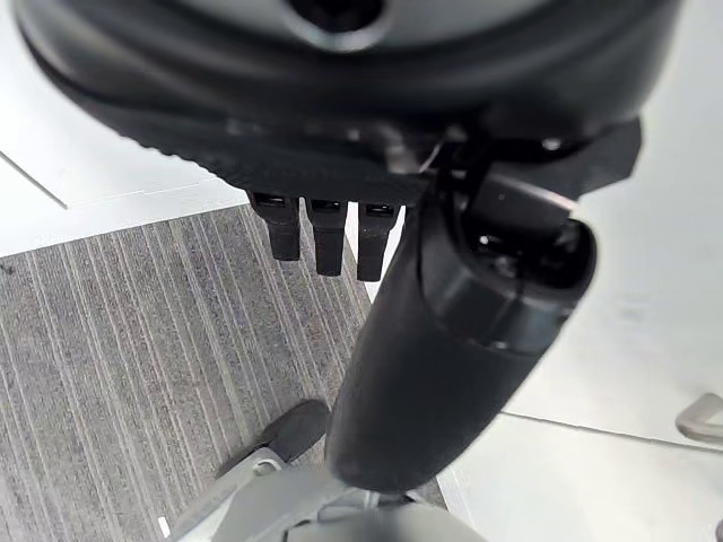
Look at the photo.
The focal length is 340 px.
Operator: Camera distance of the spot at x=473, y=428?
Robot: The camera is 7.4 cm from the spot at x=473, y=428.
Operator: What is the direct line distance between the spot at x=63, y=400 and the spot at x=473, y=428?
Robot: My estimate is 68.5 cm.
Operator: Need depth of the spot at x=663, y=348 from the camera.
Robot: Roughly 18.4 cm from the viewpoint.
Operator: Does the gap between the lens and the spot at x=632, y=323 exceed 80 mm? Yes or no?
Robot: yes
